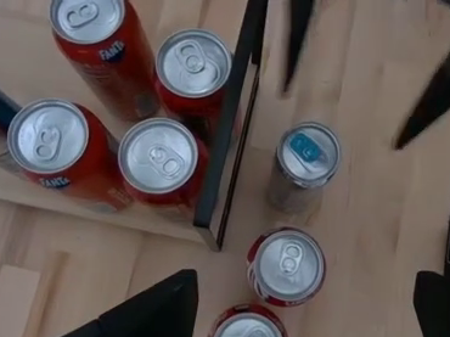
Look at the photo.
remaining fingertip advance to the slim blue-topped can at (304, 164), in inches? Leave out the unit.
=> 8.5
